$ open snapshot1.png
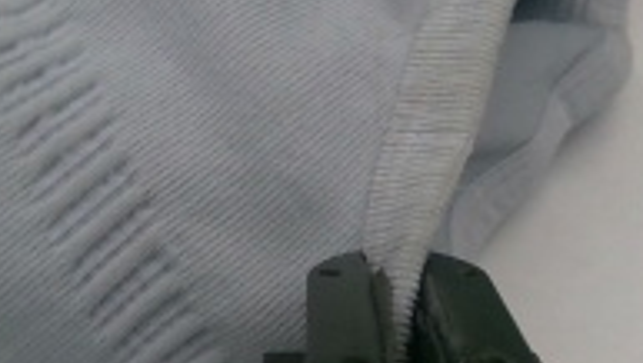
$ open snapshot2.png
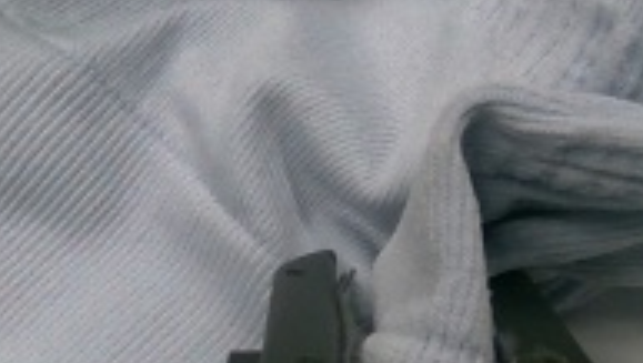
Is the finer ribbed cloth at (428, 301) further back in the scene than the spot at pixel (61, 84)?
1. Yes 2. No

2. No

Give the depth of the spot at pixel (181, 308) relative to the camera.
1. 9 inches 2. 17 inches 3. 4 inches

3. 4 inches

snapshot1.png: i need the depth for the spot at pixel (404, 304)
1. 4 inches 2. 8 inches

1. 4 inches

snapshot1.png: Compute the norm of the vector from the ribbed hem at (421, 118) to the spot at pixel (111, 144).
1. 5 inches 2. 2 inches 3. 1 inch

2. 2 inches

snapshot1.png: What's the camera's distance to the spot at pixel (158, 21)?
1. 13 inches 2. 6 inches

2. 6 inches

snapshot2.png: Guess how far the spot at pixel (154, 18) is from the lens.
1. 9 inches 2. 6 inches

2. 6 inches

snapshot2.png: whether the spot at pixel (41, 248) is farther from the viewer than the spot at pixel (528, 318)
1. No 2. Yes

2. Yes

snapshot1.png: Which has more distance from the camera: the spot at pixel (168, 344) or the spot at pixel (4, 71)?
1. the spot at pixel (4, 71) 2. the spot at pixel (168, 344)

1. the spot at pixel (4, 71)

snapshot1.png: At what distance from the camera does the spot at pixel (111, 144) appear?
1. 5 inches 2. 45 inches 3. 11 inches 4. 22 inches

1. 5 inches

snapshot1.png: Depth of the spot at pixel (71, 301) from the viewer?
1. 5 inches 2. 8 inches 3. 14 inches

1. 5 inches

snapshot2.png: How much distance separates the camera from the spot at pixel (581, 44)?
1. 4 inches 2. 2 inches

1. 4 inches

